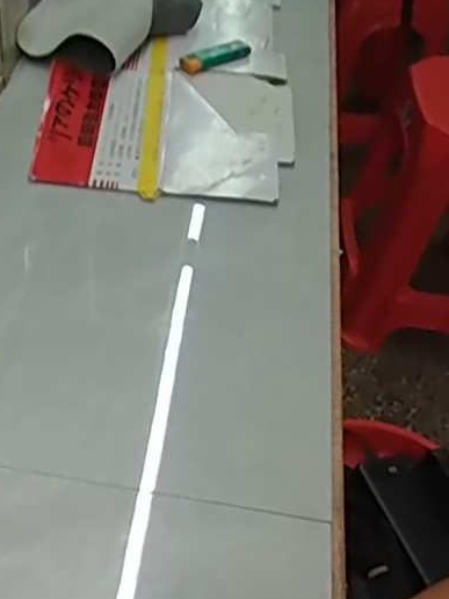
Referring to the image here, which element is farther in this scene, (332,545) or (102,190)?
(102,190)

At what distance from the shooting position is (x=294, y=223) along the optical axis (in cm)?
59.6

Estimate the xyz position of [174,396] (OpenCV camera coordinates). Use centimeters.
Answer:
(-3.0, 5.8, 45.3)

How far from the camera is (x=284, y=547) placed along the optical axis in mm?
424

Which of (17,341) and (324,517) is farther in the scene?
(17,341)

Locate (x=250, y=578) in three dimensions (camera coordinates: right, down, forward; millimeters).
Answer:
(14, 151, 408)

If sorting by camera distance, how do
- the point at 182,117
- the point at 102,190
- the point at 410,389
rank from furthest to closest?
the point at 410,389, the point at 182,117, the point at 102,190

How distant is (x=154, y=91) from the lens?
2.304 feet

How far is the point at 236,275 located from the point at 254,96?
0.855ft

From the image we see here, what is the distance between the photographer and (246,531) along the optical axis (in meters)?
0.425

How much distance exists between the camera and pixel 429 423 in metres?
1.430

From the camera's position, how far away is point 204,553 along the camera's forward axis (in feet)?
1.348

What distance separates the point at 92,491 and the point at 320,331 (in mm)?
200

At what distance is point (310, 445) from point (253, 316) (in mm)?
99

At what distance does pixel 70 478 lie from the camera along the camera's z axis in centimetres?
42.7

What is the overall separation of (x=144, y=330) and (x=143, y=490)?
0.385ft

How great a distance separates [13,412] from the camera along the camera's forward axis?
455 mm

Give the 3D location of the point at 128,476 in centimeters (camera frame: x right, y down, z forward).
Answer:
(-5.5, 10.1, 42.9)

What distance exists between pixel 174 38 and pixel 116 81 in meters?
0.102

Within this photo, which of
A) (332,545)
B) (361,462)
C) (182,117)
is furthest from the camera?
(361,462)

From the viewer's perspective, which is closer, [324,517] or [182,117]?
[324,517]

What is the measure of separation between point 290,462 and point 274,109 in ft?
1.204

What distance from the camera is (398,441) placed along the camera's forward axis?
0.791 meters
